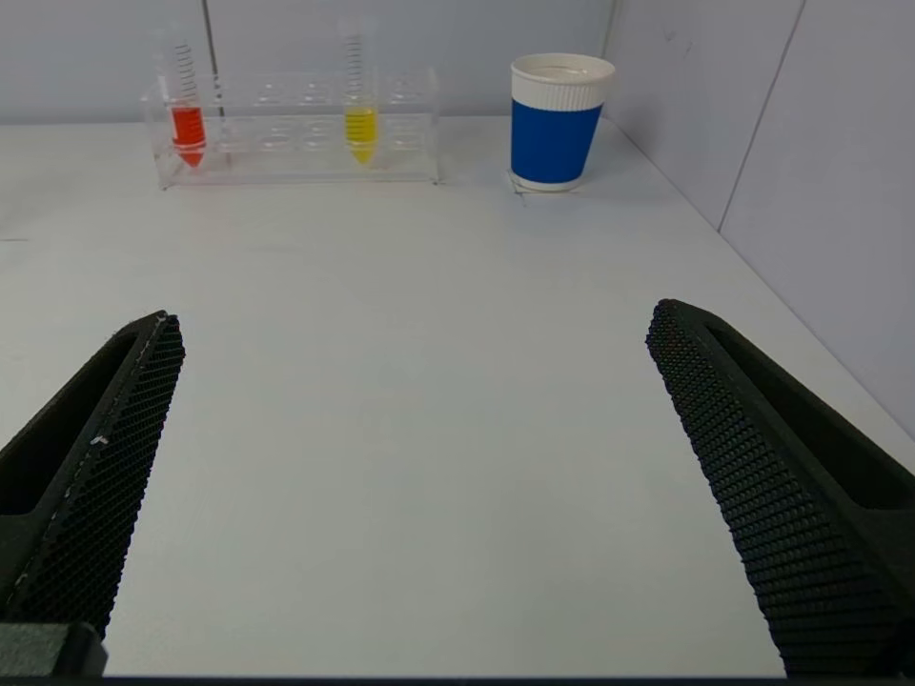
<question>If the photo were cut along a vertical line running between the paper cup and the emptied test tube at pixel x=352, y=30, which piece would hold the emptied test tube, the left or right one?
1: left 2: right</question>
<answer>1: left</answer>
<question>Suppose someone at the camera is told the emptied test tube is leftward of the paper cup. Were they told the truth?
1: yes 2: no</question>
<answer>1: yes</answer>
